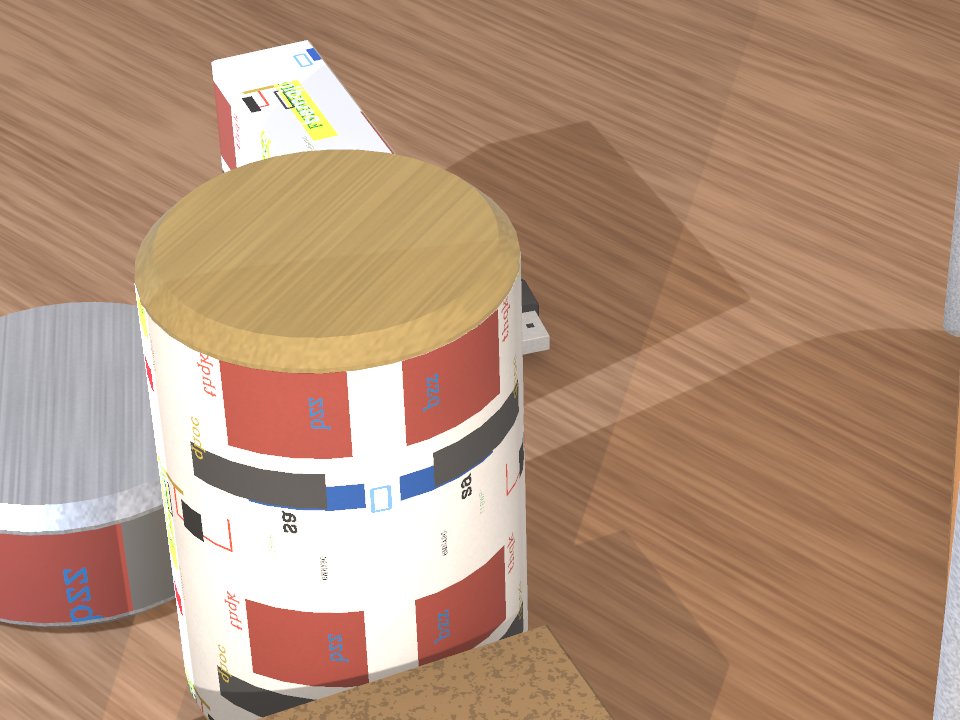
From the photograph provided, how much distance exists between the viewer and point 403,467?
1.501ft

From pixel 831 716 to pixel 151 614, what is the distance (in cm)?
15.2

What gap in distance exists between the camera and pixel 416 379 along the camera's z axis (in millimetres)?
448

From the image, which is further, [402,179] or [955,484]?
[955,484]

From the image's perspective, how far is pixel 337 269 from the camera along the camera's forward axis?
0.460 m

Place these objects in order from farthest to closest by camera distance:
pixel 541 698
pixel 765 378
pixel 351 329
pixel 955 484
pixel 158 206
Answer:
1. pixel 158 206
2. pixel 765 378
3. pixel 955 484
4. pixel 541 698
5. pixel 351 329

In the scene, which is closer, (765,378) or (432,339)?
(432,339)

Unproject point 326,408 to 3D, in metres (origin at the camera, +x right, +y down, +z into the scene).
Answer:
(-0.028, 0.009, 0.446)

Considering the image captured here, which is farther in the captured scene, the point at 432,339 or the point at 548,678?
the point at 548,678

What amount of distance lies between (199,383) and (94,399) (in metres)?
0.108

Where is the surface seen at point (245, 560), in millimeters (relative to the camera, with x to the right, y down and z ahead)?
(-45, 39, 473)

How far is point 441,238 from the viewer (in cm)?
46.7

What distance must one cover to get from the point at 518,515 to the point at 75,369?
12.6 centimetres

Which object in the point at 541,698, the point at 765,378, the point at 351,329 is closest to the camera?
the point at 351,329

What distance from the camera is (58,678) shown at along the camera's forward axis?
1.743 feet

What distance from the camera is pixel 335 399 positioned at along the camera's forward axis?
1.460 ft

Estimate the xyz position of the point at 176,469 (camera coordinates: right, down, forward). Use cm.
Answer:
(-5.9, 2.1, 47.5)

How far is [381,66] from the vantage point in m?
0.749

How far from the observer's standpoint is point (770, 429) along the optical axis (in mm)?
596

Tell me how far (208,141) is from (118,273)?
0.071 metres

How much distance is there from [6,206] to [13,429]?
0.515ft

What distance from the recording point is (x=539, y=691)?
1.554 feet

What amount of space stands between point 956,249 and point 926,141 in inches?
3.89
